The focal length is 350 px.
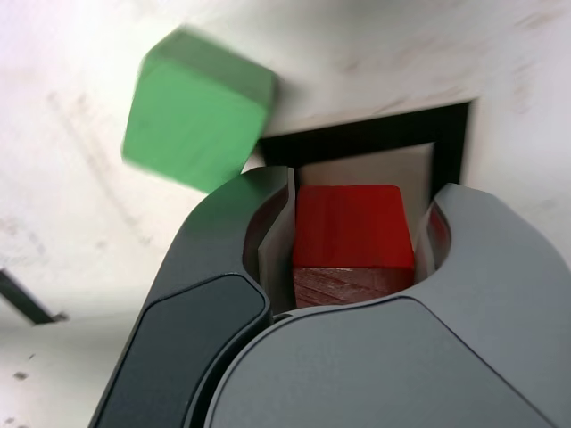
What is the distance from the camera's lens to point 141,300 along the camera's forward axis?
0.221 metres

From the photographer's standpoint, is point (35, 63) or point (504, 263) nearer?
point (504, 263)

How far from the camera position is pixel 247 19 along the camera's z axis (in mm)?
122

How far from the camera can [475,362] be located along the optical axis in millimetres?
53

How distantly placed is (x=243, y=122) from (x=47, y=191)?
0.388 feet

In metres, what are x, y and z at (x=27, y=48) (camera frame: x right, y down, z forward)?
(-0.094, -0.061, 0.127)

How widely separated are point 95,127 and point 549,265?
16.2 centimetres

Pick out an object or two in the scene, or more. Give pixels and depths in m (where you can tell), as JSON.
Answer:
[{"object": "red cube", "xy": [350, 227]}, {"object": "green cube", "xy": [197, 111], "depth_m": 0.108}]

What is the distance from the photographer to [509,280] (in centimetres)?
6.6

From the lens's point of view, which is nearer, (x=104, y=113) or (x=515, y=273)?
(x=515, y=273)

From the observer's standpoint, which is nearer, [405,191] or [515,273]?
[515,273]

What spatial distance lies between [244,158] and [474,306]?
0.081 m

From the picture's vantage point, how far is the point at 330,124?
14.9cm

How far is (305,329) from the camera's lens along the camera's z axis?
0.061m

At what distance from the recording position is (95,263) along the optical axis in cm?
20.0

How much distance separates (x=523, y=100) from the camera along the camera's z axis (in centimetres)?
14.3

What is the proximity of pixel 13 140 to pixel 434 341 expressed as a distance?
0.179 m

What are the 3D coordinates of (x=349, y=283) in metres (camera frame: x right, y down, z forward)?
(0.020, 0.021, 0.107)
